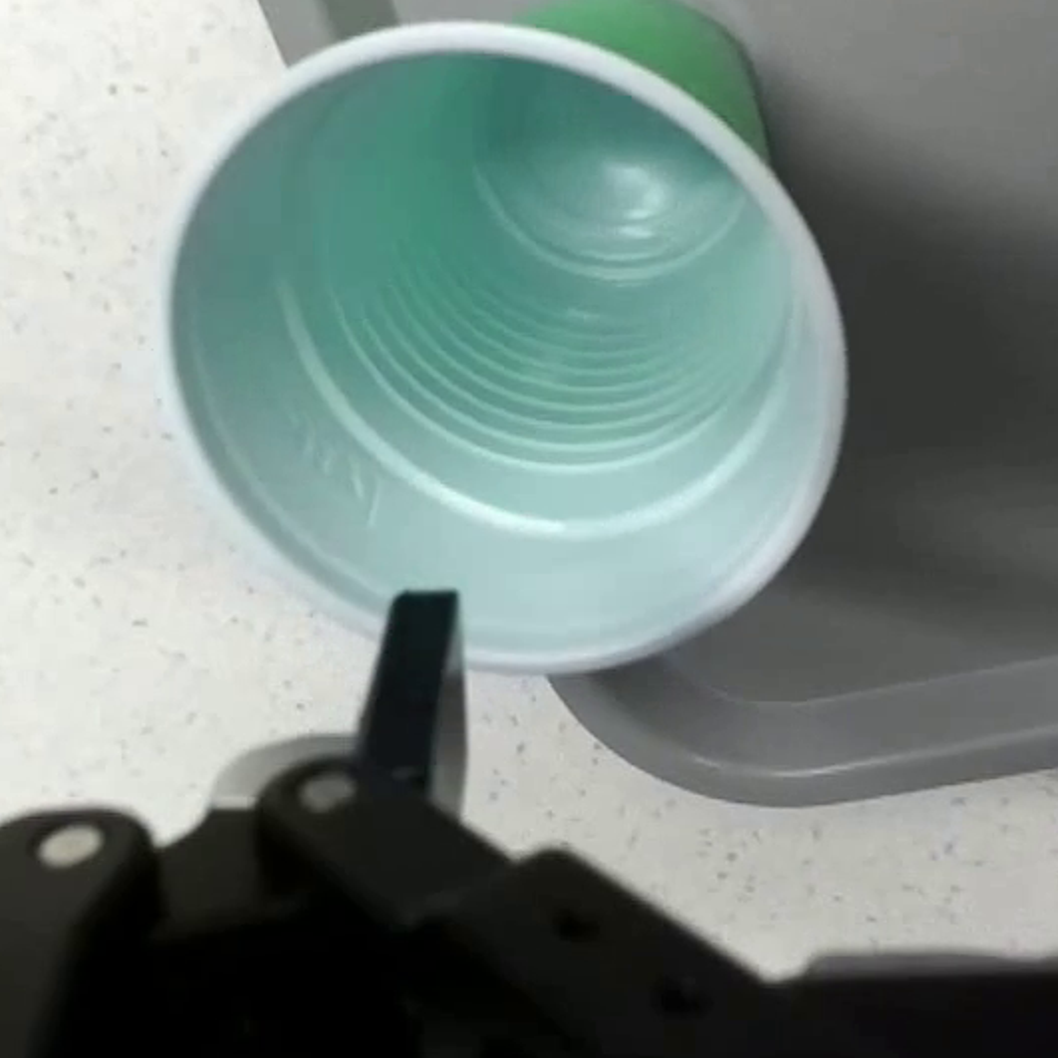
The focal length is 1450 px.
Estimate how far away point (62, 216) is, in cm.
32.1
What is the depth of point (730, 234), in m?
0.289
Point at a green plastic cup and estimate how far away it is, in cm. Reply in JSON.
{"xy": [501, 347], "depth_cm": 26.5}
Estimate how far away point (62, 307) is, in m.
0.333
